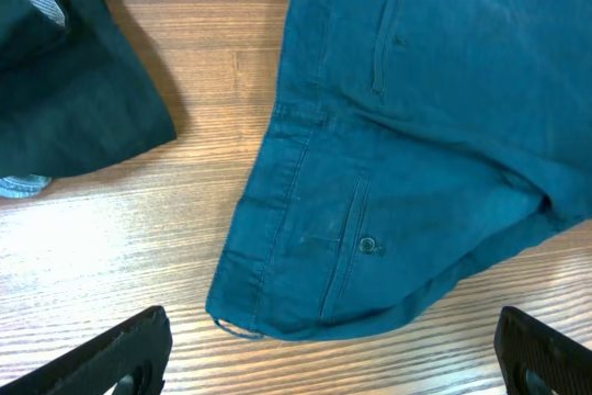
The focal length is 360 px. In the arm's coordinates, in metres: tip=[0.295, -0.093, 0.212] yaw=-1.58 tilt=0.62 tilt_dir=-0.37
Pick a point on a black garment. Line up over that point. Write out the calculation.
Black garment: at (78, 115)
Spot straight below the gripper: (271, 266)
Gap right in the image ≈ -0.138 m
Gap up in the image ≈ 0.105 m
Image right, in the arm's axes = (cos(yaw), sin(yaw)) = (cos(-1.58), sin(-1.58)) = (-0.009, -1.000)
Image up, in the arm's axes = (-sin(yaw), cos(yaw)) = (1.000, -0.009)
Move = gap right * image right + gap up * image up = -0.138 * (-0.009, -1.000) + 0.105 * (1.000, -0.009) = (0.106, 0.137) m
Goal = tip + move = (0.295, -0.093) + (0.106, 0.137) = (0.401, 0.044) m
Distance to move = sqrt(0.106^2 + 0.137^2) = 0.173 m
Lined up before moving (within 0.02 m)? 0.173 >= 0.02, so no
